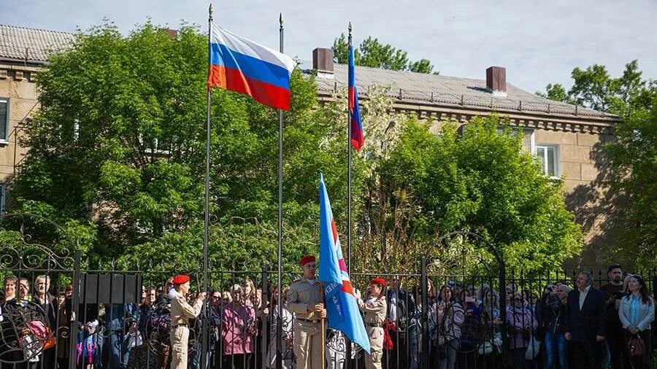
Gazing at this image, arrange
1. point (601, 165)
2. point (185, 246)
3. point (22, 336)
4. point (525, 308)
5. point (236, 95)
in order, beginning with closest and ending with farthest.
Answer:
point (22, 336) < point (525, 308) < point (185, 246) < point (236, 95) < point (601, 165)

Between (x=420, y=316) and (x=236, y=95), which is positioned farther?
(x=236, y=95)

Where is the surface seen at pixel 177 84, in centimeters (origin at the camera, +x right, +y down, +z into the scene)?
(-411, -272, 2473)

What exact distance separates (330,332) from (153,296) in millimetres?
3092

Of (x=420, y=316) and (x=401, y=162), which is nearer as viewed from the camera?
(x=420, y=316)

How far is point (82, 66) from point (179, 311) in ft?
44.6

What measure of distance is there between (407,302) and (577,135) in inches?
999

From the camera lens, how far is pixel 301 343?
12.5m

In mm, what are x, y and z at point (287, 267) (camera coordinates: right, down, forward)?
(-900, 1856, 20141)

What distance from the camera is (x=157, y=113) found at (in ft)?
80.1

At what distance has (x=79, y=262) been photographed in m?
12.1

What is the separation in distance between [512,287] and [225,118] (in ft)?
42.3

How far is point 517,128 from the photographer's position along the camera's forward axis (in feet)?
115

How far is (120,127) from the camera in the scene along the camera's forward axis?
23672mm

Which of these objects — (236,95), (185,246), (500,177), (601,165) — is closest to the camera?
(185,246)

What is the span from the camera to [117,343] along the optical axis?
14.7m

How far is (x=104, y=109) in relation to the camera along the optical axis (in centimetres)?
2408

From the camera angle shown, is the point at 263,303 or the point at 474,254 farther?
the point at 474,254

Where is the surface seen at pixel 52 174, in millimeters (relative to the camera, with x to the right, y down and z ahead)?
(-7701, -275, 25344)

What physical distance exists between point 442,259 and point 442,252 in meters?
5.53

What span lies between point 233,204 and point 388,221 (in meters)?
5.94

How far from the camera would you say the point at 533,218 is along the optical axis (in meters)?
31.0

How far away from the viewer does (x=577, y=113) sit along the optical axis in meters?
37.2
